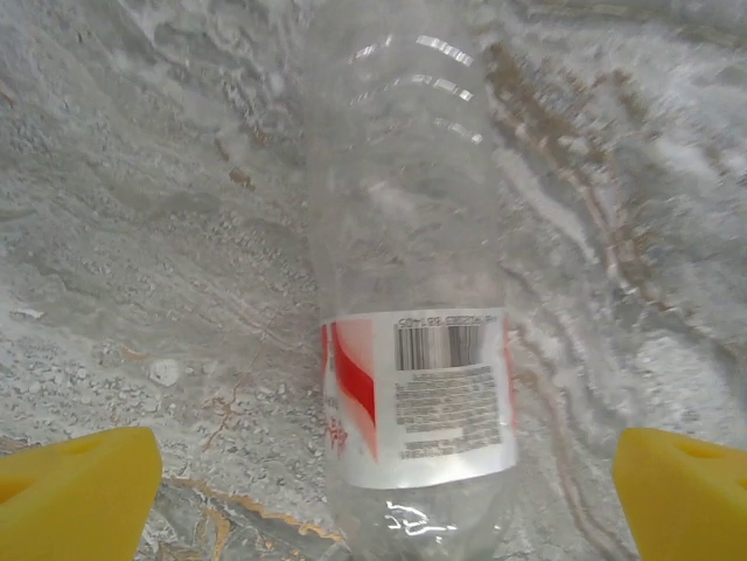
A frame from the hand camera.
**I'm about to grab the white barcoded label near (x=418, y=406). How wide is it? Roughly is fine.**
roughly 0.06 m

**Estimate the camera's range to the white barcoded label near (x=418, y=406). Roughly is fine.**
Depth: 0.13 m.

